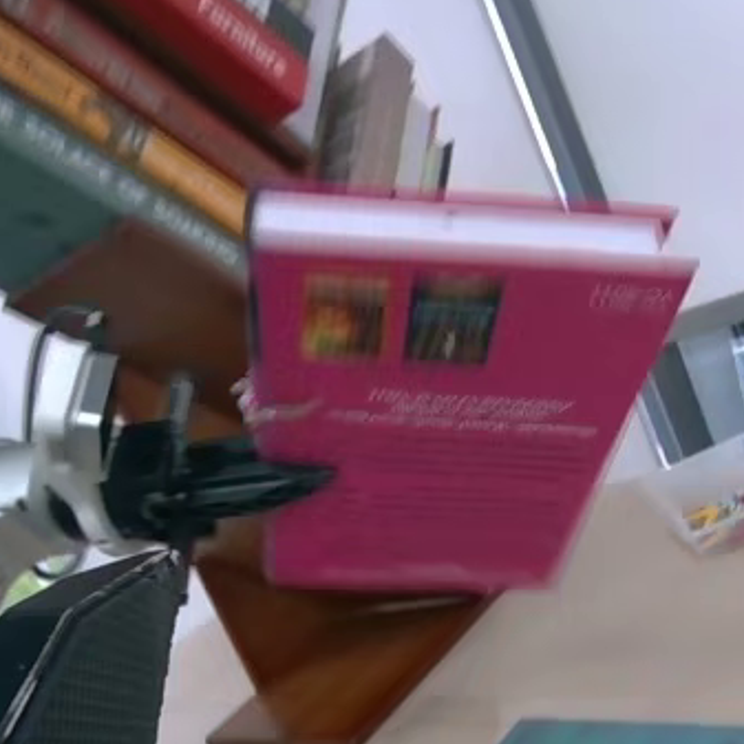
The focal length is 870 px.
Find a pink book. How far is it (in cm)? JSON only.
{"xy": [453, 352], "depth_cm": 36.1}
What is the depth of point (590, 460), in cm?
41.4
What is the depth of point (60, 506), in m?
0.413
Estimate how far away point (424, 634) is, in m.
0.663
